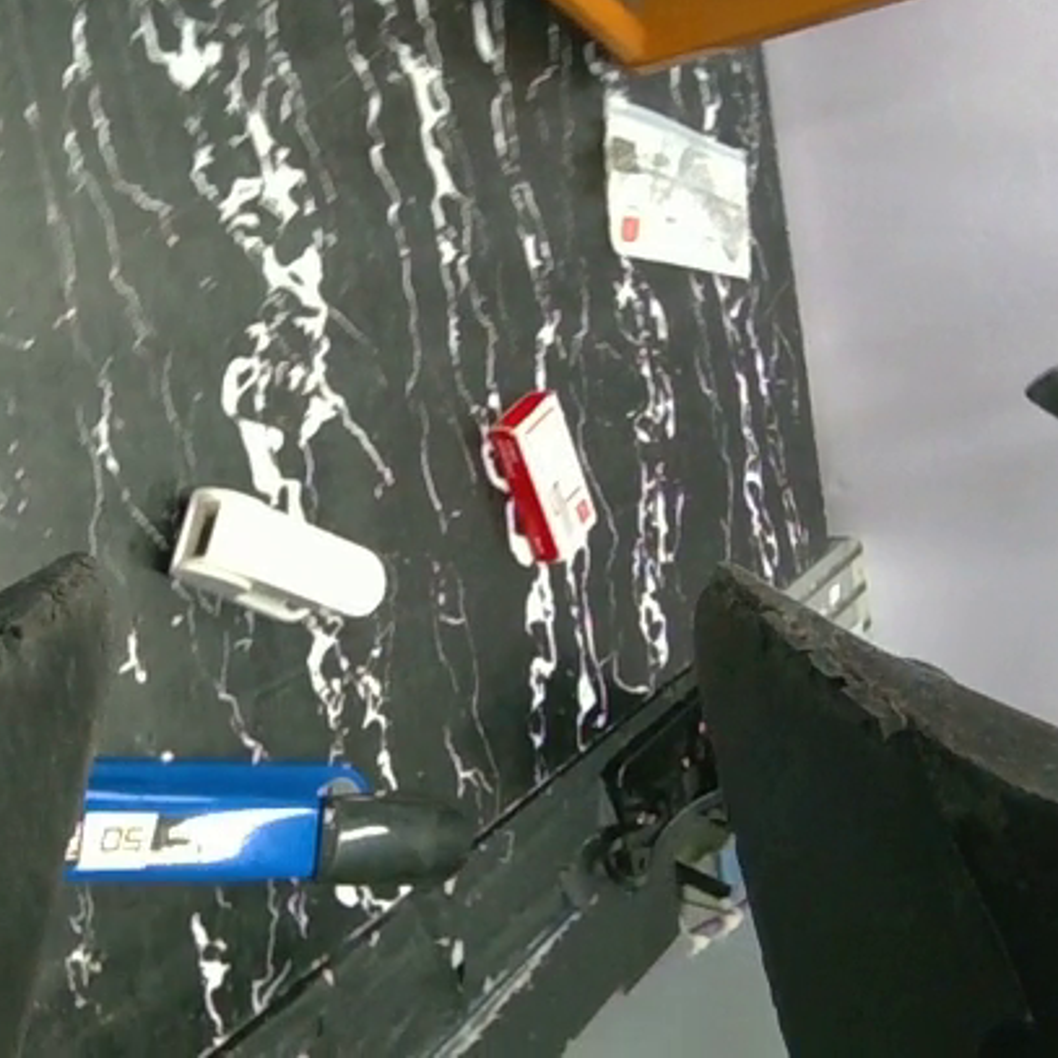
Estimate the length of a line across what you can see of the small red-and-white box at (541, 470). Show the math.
True size ≈ 7.5 cm
Opposite edges: (517, 401), (571, 556)
Size in the image = √((571 − 517)² + (556 − 401)²) = 164 px
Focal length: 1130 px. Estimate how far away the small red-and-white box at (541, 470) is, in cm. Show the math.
Distance from the camera = focal length × true size / size in the image = 1130 × 7.5 / 164 = 51.7 cm
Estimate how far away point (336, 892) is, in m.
0.409
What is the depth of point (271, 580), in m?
0.348
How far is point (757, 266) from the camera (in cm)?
74.8
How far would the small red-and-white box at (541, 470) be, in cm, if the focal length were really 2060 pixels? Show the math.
Distance from the camera = focal length × true size / size in the image = 2060 × 7.5 / 164 = 94.2 cm
